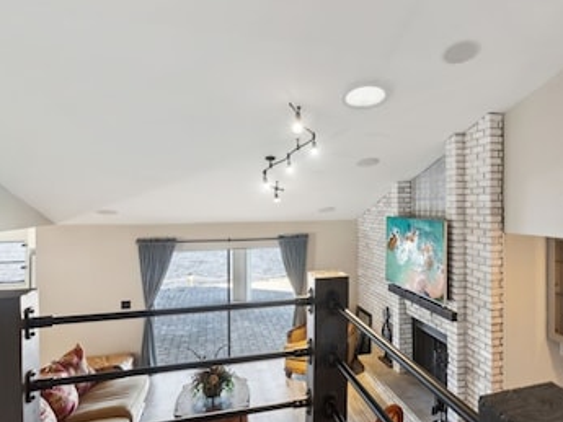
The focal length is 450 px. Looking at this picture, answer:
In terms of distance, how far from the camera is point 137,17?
2.32 metres

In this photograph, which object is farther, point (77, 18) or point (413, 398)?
point (413, 398)

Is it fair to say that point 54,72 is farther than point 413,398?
No

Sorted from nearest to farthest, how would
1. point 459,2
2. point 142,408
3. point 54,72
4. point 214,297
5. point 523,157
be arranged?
1. point 459,2
2. point 54,72
3. point 523,157
4. point 142,408
5. point 214,297

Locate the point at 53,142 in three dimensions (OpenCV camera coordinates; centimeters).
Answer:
(-160, -50, 360)

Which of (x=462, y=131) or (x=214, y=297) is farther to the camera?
(x=214, y=297)

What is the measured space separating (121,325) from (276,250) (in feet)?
8.10

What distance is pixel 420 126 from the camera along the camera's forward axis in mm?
3780

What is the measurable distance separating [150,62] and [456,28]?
1.75 meters

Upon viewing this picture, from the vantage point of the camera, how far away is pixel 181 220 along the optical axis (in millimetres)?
6599

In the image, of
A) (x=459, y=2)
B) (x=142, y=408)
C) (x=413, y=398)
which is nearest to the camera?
(x=459, y=2)

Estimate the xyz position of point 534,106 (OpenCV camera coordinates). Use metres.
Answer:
(2.03, -0.84, 3.28)

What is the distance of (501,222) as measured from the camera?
369 centimetres

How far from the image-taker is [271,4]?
224 cm

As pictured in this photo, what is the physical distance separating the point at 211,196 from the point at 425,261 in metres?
2.51

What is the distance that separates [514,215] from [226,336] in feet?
17.7

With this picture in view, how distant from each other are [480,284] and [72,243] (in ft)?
18.6

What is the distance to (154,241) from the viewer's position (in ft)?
23.1

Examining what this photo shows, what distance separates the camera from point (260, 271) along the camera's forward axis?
7634 mm

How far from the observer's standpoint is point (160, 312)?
1.50 meters

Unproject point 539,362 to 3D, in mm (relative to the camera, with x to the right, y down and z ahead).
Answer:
(2335, 1378, 3730)

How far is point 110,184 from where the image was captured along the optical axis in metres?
4.61

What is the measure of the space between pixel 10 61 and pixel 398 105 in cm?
238
